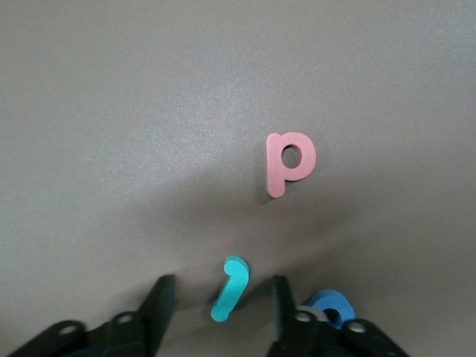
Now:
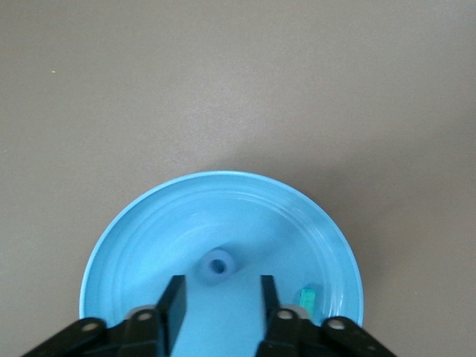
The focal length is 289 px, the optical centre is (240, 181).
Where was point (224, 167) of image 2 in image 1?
out of view
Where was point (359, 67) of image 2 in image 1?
[60, 181]
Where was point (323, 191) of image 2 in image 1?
out of view
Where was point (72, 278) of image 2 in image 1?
out of view
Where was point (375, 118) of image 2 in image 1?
[77, 256]
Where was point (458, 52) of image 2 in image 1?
[207, 176]
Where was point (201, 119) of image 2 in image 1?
out of view
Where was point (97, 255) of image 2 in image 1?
out of view
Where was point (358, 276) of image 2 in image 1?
out of view
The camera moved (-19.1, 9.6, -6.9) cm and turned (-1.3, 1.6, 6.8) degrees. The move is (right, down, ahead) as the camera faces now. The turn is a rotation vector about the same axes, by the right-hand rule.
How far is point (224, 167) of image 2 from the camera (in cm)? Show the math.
Match in image 1: out of view, so can't triangulate
Depth ≈ 22.0 cm
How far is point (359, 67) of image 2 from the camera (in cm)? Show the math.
Match in image 1: (60, 181)
Lens distortion: small
Without the rotation = (60, 181) rotated by (1.3, -1.6, -6.8) degrees = (50, 197)
Shift in x = 50 - 359 = -309 px
Pixels from centre = 50 - 240 = -190 px
Depth = (focal length · move right - pixels from centre · move ahead) / shift = (289 · (-19.1) - (-190) · (-6.9)) / (-309) = (-5519.9 - 1311) / (-309) = -6830.9 / (-309) = 22.1 cm
